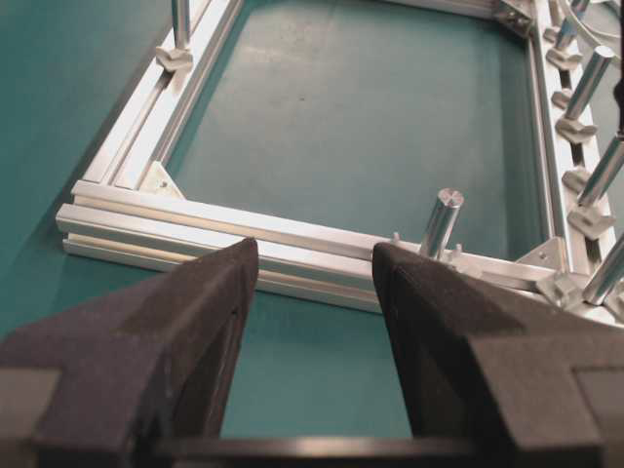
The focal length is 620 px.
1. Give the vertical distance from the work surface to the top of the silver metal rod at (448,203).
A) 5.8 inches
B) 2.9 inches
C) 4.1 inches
B
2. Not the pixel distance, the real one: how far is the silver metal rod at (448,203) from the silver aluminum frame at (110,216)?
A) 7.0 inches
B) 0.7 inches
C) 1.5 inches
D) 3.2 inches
A
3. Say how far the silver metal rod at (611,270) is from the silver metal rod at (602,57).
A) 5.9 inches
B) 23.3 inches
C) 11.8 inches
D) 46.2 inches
A
